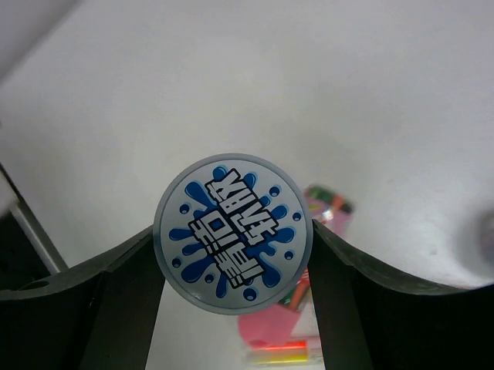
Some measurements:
To grasp the blue splash lid, the gripper must open about 6.1 centimetres.
The image puts the blue splash lid at a depth of 11.5 centimetres.
